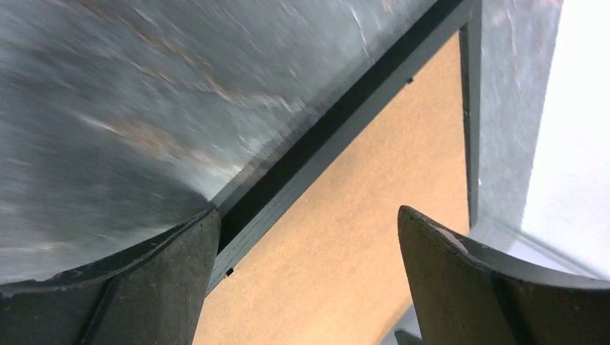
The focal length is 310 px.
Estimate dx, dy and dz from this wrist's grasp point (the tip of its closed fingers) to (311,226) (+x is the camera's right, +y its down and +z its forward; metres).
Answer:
(0.003, 0.017, 0.058)

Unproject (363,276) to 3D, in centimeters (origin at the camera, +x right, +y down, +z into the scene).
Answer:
(5.3, 10.2, 30.8)

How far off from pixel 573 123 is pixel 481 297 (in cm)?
51.9

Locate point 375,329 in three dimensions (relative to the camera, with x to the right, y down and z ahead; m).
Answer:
(0.089, 0.214, 0.425)

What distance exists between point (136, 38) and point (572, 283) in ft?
0.424

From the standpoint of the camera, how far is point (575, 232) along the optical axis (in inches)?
28.02

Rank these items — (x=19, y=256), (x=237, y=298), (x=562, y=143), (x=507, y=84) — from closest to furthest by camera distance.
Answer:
(x=19, y=256)
(x=237, y=298)
(x=507, y=84)
(x=562, y=143)

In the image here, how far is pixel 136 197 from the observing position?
0.123 m

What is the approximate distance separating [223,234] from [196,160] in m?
0.045

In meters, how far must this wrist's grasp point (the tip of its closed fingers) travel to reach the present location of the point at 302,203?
0.040

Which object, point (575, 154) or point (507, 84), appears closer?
point (507, 84)

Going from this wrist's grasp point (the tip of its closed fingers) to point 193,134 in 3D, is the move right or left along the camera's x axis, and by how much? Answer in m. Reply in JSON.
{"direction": "left", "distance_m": 0.045}

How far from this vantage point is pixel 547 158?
0.548 meters

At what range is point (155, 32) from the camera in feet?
0.331

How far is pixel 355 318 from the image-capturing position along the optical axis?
358mm

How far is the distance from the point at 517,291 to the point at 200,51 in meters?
0.118

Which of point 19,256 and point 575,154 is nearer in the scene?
point 19,256

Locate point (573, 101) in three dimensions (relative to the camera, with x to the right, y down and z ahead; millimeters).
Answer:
(358, -97, 418)

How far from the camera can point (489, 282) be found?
2.80 inches

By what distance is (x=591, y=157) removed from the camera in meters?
0.485

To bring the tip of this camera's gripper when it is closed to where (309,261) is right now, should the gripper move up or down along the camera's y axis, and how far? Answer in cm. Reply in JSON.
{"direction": "down", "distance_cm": 4.6}

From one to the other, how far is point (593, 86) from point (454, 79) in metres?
0.290

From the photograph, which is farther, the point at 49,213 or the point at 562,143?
the point at 562,143

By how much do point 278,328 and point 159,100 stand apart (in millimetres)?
205

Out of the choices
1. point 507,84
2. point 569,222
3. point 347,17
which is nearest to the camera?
point 347,17

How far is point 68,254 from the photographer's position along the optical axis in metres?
0.117

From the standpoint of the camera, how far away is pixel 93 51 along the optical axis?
93 millimetres
